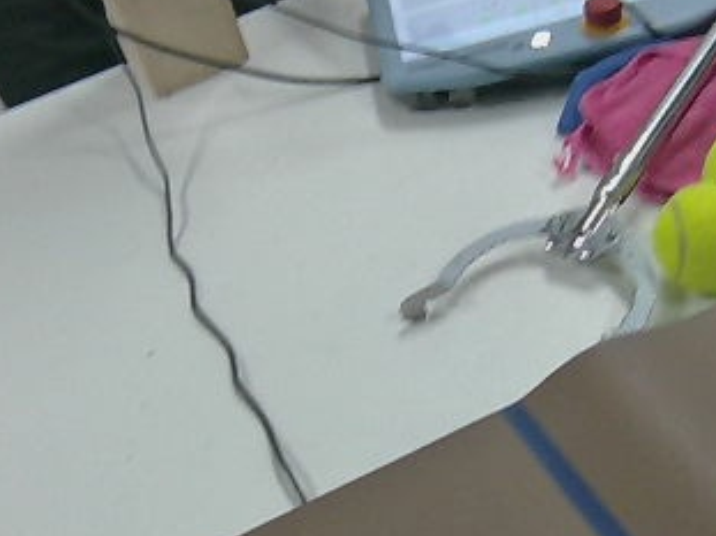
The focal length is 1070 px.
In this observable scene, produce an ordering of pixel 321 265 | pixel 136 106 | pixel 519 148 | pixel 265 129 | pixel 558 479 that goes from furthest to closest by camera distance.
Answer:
1. pixel 136 106
2. pixel 265 129
3. pixel 519 148
4. pixel 321 265
5. pixel 558 479

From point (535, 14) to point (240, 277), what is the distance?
0.327 metres

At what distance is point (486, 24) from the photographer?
2.907 ft

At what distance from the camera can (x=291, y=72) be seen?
3.182ft

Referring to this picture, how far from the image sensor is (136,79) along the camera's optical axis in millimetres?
990

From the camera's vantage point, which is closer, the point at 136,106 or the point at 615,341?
the point at 615,341

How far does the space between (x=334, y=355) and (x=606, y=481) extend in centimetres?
28.5

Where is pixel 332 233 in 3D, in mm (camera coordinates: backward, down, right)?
(-774, -24, -18)

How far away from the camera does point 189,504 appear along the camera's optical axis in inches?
24.13

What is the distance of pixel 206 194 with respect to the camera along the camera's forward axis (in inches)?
33.61

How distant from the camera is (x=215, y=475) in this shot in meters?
0.626

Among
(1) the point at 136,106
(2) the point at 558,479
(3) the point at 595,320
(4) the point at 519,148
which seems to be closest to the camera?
(2) the point at 558,479

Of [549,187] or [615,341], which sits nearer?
[615,341]

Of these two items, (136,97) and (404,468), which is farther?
(136,97)

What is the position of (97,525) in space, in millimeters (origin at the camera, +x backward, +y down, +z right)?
(-621, 150, -151)

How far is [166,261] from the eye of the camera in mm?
801

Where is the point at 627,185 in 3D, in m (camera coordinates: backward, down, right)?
(-0.691, -0.053, 0.173)

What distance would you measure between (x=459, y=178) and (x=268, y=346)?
197 millimetres

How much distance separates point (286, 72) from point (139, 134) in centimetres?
13.9

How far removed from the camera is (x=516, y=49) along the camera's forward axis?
33.06 inches

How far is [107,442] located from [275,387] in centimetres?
11.0

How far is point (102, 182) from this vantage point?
910 millimetres

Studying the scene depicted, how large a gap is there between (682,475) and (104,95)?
75.7 cm
